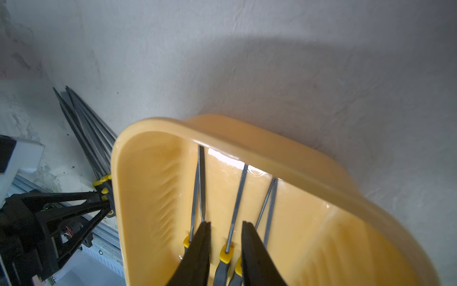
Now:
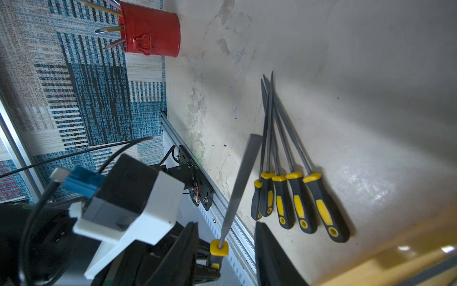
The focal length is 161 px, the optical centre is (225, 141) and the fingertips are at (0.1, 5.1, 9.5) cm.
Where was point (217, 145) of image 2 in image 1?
[68, 170]
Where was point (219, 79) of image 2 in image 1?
[34, 97]
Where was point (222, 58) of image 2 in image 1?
[25, 73]
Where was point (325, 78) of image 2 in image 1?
[104, 78]
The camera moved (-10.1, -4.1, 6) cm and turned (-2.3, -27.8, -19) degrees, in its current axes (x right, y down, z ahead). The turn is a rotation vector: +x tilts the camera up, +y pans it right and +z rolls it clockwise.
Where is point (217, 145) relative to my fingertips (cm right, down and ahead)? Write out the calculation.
Same point in image 1: (68, 170)
Lens distortion: small
With the camera's turn undone = (68, 170) rotated by (2.3, 27.8, 19) degrees = (177, 129)
Disparity in x = 177 − 217 = -40 px
Pixels from centre = 177 − 225 = -48 px
Depth = (focal length × move right − pixels from centre × move ahead) ÷ disparity = (161 × (-10.1) − (-48) × 6) ÷ (-40) = (-1626.1 − (-288)) ÷ (-40) = -1338.1 ÷ (-40) = 33.5 cm
Right of the camera = (x − centre x) × depth ÷ focal length = (217 − 225) × 33.5 ÷ 161 = -1.7 cm
Down from the camera = (y − centre y) × depth ÷ focal length = (145 − 141) × 33.5 ÷ 161 = 0.8 cm
From the fingertips = (right, down, depth) − fingertips = (-1.7, 0.8, 33.5) − (0.1, 5.1, 9.5) = (-1.8, -4.3, 24.0) cm
Between the fingers? no
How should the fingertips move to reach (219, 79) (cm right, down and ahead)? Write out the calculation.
Same point in image 1: (34, 97)
Lens distortion: small
With the camera's turn undone = (34, 97) rotated by (2.3, 27.8, 19) degrees = (174, 71)
Disparity in x = 174 − 219 = -45 px
Pixels from centre = 174 − 225 = -51 px
Depth = (focal length × move right − pixels from centre × move ahead) ÷ disparity = (161 × (-10.1) − (-51) × 6) ÷ (-45) = (-1626.1 − (-306)) ÷ (-45) = -1320.1 ÷ (-45) = 29.3 cm
Right of the camera ≈ -1.2 cm
Down from the camera ≈ -10.7 cm
From the fingertips = (right, down, depth) − fingertips = (-1.2, -10.7, 29.3) − (0.1, 5.1, 9.5) = (-1.3, -15.8, 19.8) cm
Between the fingers? no
